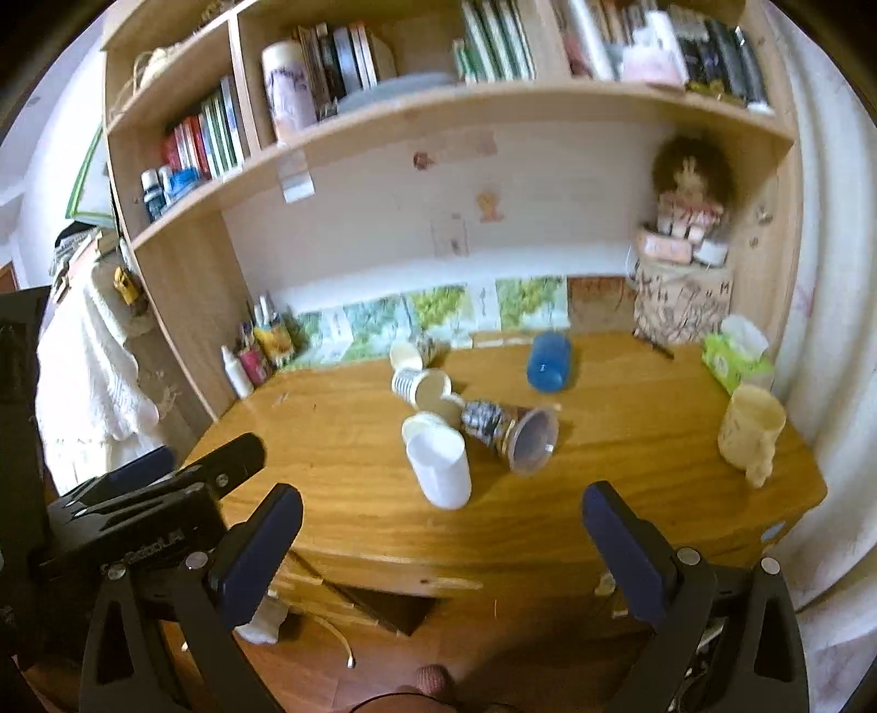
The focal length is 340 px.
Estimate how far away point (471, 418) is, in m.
0.437
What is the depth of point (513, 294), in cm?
69.5
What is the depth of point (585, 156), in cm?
49.3
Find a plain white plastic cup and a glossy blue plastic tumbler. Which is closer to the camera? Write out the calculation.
Plain white plastic cup: pixel (437, 451), depth ≈ 36.7 cm
Glossy blue plastic tumbler: pixel (552, 350), depth ≈ 51.8 cm
Comparison: 36.7 < 51.8
Closer: plain white plastic cup
